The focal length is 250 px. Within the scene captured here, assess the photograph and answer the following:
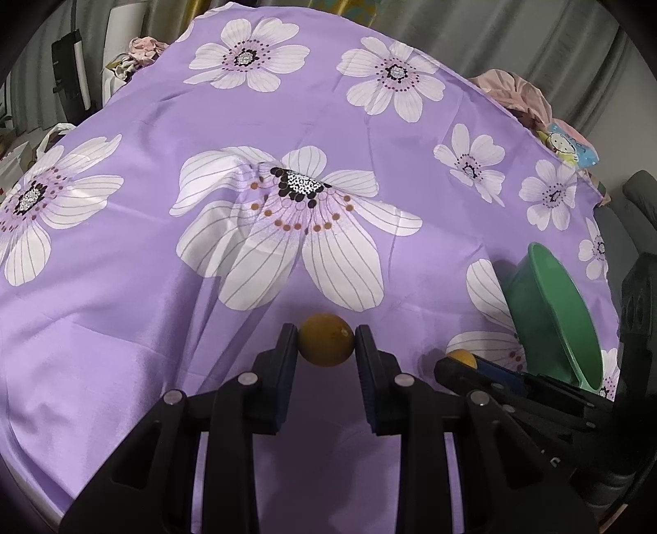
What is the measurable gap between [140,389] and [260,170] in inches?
7.00

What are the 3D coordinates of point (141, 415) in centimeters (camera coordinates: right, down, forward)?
(-8.1, 6.3, 7.2)

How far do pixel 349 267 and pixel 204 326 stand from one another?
123mm

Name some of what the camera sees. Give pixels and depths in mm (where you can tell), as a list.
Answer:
- bowl (549, 311)
- small brown-yellow round fruit (326, 335): 110 mm
- purple flowered cloth (287, 122): 329 mm

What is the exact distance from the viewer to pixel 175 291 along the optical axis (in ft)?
0.372

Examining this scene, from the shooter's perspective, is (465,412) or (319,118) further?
(319,118)

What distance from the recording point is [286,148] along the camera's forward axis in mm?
282

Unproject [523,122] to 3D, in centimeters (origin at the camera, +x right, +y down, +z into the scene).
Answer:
(53.5, -40.4, 45.0)

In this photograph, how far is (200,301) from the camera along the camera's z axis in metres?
0.130

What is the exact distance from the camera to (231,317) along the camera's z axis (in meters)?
0.141

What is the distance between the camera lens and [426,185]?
352 millimetres

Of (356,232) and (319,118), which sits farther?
(319,118)

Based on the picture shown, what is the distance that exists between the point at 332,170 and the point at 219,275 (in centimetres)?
19.7

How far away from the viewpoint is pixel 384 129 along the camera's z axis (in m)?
0.446

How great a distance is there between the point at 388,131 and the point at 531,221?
0.497 m

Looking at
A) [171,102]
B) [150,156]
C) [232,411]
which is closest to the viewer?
[232,411]

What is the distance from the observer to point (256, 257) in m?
0.173

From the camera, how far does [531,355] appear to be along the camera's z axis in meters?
0.164
